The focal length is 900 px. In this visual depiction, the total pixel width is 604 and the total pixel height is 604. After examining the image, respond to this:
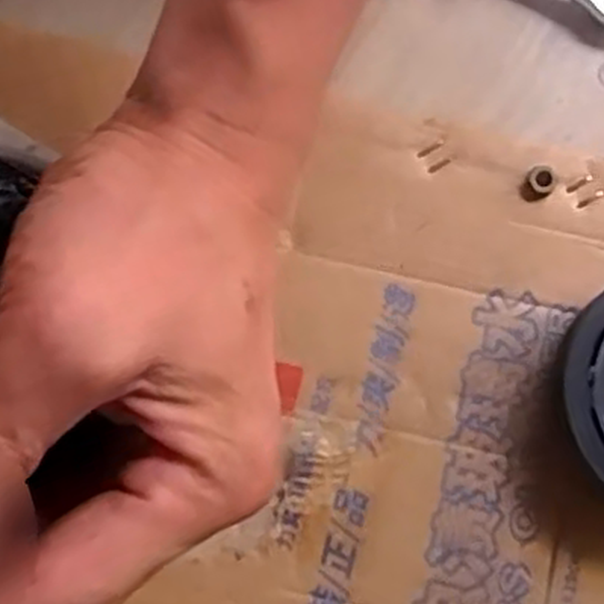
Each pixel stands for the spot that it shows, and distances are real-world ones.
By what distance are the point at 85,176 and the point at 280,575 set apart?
0.774ft

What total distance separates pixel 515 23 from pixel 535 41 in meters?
0.014

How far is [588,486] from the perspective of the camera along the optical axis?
1.246ft

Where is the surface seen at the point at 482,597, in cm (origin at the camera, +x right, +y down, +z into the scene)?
(7.4, 11.9, 37.5)

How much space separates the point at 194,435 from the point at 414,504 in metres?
0.210

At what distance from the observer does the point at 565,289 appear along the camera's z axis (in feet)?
1.293

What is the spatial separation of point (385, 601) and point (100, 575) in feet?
0.685

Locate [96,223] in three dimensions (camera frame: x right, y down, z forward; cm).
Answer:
(-4.1, -1.6, 18.6)

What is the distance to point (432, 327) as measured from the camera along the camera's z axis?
1.307 feet

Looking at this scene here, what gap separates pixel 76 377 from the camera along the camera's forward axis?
0.175 meters

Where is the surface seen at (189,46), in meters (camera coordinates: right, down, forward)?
(-0.025, -0.059, 0.206)

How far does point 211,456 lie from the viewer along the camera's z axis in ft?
0.641

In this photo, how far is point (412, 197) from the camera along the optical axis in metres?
0.407

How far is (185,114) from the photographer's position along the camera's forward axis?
203 millimetres

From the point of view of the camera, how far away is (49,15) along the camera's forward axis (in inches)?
17.29

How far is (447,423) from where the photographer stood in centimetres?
39.1
